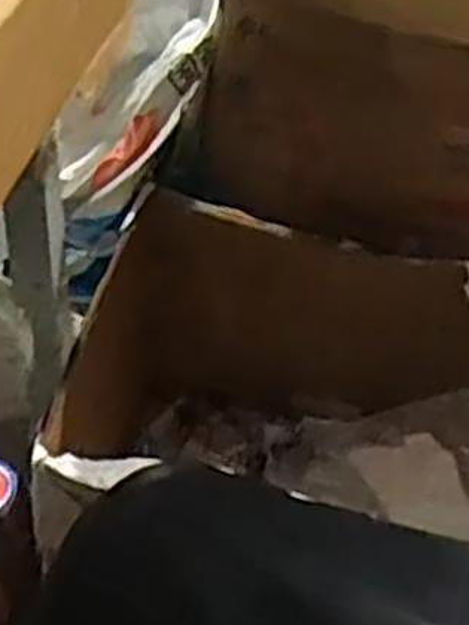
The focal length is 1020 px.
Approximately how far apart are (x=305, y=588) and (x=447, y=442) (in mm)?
440

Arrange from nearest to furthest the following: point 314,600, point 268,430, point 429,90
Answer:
point 314,600 → point 429,90 → point 268,430

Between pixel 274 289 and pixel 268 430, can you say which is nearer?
pixel 274 289

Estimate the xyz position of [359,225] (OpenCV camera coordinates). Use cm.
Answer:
(11.1, -7.8, 90.3)

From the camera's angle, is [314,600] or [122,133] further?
[122,133]

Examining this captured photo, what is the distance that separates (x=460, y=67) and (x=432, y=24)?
0.282 feet

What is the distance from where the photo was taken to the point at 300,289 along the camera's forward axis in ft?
2.866

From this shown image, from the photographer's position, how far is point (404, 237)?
0.896 meters

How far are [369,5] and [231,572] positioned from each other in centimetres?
38.2

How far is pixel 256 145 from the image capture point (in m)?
0.865

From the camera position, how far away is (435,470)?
866mm

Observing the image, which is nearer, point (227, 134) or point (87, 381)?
point (227, 134)

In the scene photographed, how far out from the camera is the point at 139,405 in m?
1.059

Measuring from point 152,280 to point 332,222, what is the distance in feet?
0.560

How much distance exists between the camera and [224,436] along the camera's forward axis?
3.457 feet

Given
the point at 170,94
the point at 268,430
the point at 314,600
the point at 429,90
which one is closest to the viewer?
the point at 314,600

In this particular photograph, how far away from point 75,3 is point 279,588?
251 millimetres

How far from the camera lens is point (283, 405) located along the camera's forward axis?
3.368 feet

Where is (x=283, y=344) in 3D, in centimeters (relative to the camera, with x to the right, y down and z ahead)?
(4.5, 2.8, 93.8)

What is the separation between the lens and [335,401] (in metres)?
0.985

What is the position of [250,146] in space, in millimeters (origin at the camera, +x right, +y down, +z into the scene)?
(14, -143, 869)

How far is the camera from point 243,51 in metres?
0.791

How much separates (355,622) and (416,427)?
0.457m
